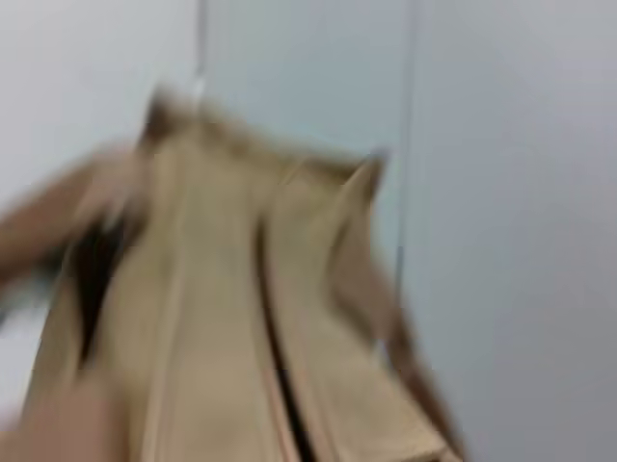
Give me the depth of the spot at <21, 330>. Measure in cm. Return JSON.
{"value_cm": 74.0}
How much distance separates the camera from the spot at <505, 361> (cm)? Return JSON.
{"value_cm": 50.5}
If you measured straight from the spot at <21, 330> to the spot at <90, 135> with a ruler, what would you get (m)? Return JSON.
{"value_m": 0.264}
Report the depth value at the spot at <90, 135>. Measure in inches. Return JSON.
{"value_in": 30.5}
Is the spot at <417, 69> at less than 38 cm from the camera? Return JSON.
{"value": false}
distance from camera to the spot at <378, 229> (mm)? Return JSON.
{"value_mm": 606}
